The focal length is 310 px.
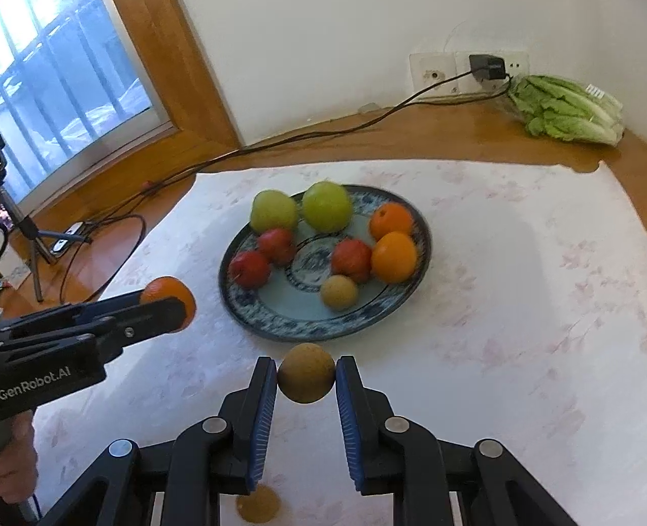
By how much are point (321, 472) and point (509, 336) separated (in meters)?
0.144

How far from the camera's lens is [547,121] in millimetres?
339

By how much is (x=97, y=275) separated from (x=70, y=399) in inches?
8.48

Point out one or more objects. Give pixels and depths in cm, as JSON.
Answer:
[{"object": "small brown fruit", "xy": [306, 372], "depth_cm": 11.5}]

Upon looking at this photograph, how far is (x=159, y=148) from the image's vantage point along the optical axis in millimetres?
494

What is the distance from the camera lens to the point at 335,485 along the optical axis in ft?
0.460

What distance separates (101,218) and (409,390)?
0.654 m

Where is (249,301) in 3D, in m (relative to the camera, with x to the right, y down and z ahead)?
(-0.058, 0.030, 0.241)

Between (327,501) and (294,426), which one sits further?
(294,426)

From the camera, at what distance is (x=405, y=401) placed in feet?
0.549

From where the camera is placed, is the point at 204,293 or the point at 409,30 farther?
the point at 409,30

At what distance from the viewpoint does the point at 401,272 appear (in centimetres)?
20.4

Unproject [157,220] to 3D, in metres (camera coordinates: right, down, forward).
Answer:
(-0.254, -0.070, 0.431)

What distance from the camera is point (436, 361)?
0.590 ft

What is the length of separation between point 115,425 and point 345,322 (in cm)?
20.7

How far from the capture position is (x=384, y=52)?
17.65 inches

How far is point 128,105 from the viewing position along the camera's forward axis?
63.5cm

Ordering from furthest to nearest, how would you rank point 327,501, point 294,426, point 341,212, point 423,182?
point 423,182 > point 341,212 > point 294,426 > point 327,501
